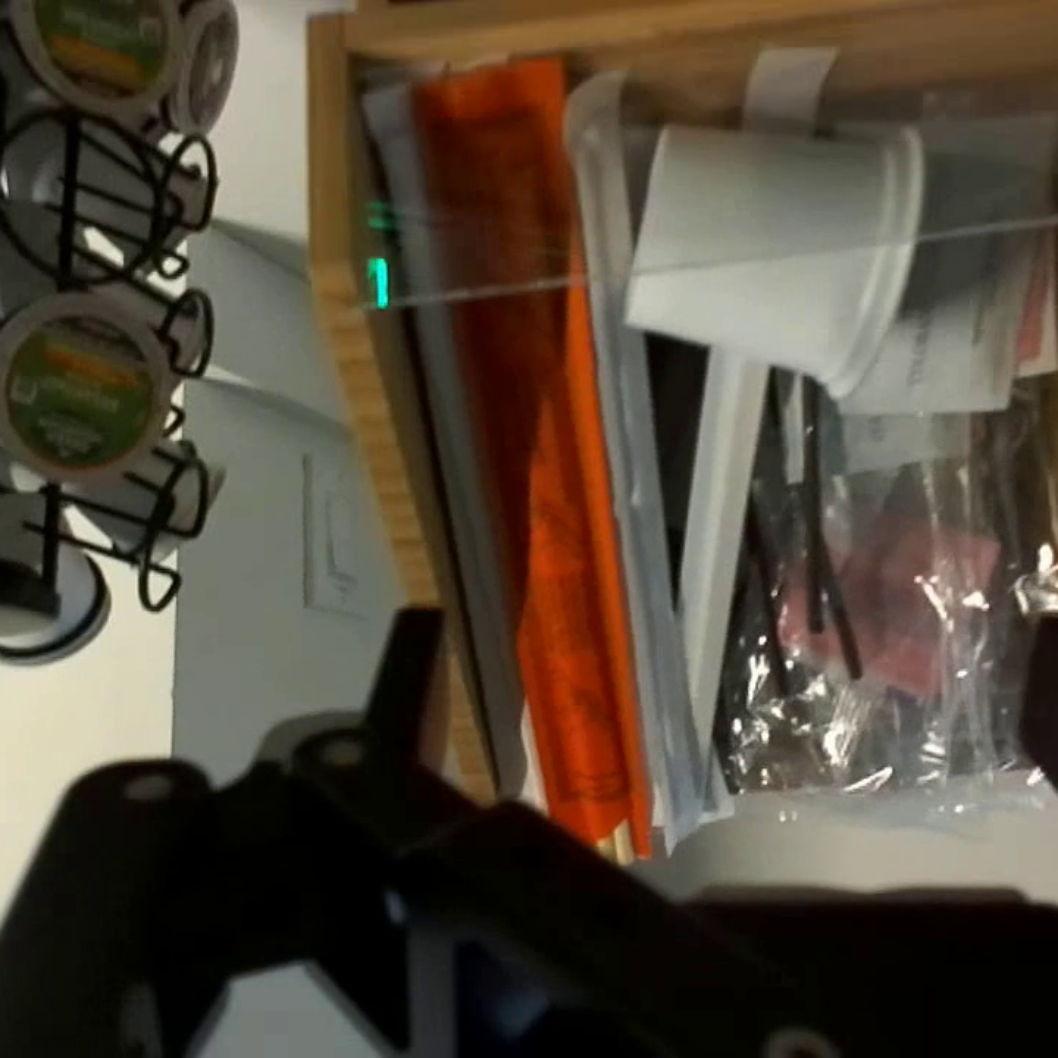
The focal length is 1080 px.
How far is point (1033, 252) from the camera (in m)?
0.227
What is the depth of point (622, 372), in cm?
23.1
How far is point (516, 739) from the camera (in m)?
0.296
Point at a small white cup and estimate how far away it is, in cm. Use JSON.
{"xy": [775, 252], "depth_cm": 18.3}
